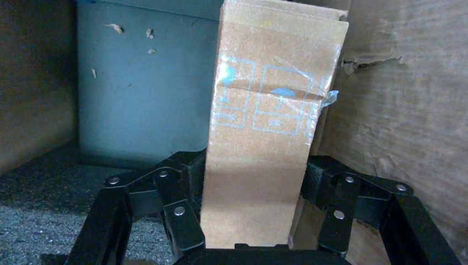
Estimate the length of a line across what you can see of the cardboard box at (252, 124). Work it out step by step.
Real span ≈ 5.2 cm
Edges: (210, 120), (314, 131)
Span in pixels = √((314 − 210)² + (131 − 120)²) = 105 px
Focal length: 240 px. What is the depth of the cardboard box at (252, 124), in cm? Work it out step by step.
Depth = focal length × real span / span in pixels = 240 × 5.2 / 105 = 11.9 cm
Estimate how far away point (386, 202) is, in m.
0.102
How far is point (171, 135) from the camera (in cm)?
28.0
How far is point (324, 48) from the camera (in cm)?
11.1
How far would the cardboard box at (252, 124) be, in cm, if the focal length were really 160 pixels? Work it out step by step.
Depth = focal length × real span / span in pixels = 160 × 5.2 / 105 = 7.9 cm
